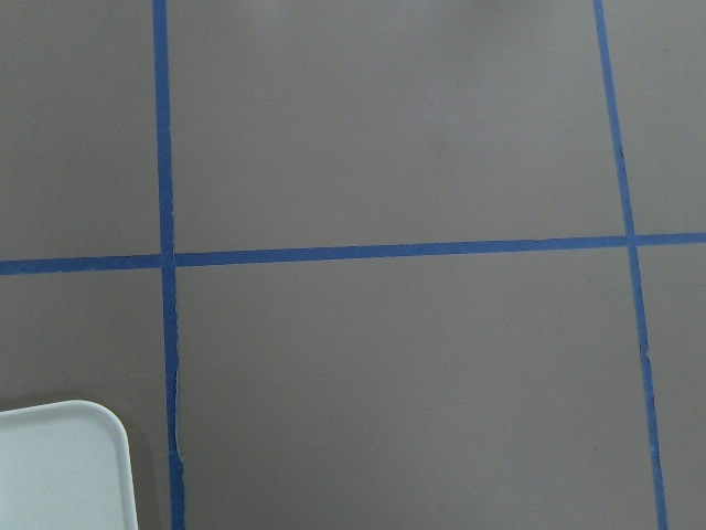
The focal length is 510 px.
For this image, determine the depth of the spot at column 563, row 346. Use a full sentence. The camera depth at the spot at column 563, row 346 is 0.440 m.
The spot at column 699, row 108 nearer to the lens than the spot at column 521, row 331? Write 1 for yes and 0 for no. 0
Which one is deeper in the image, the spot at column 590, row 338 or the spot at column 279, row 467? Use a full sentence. From the camera's viewpoint, the farther of the spot at column 279, row 467 and the spot at column 590, row 338 is the spot at column 590, row 338.
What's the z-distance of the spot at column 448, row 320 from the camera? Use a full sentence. The distance between the camera and the spot at column 448, row 320 comes out to 0.419 m.
